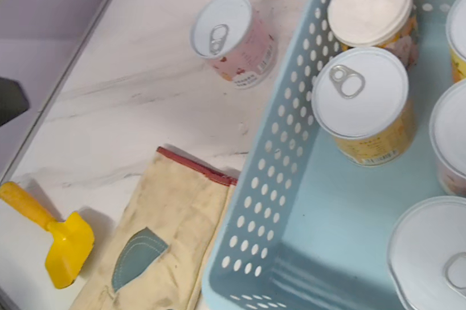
Give your best guess for how wide the pink can at pixel 229,35 is.
A: 92 mm
B: 195 mm
C: 134 mm
=> A
Which is farther out, the light blue basket or the pink can at pixel 229,35?
A: the pink can
B: the light blue basket
=> A
